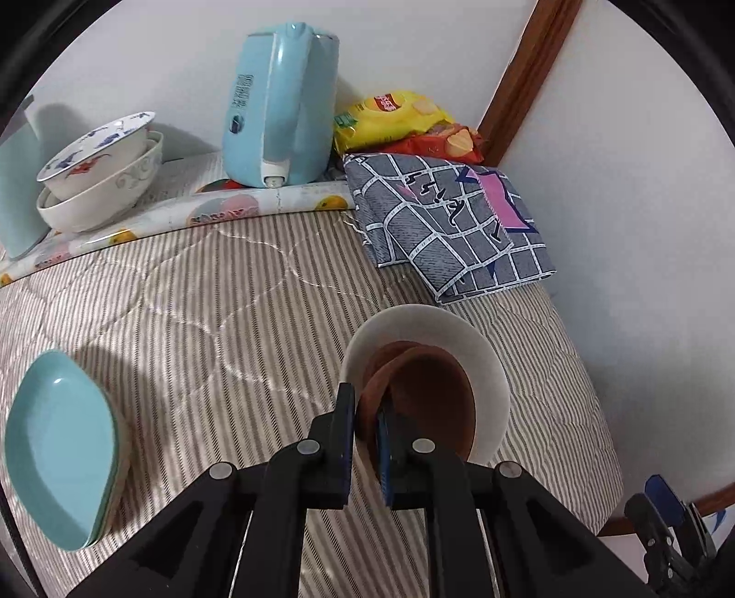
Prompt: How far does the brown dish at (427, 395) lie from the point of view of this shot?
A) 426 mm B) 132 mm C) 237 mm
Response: B

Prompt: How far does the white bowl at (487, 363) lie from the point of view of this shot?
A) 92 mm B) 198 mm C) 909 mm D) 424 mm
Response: B

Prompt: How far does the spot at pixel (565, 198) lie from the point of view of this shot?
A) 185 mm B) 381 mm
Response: B

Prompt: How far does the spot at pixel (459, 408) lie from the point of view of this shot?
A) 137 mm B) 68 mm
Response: A

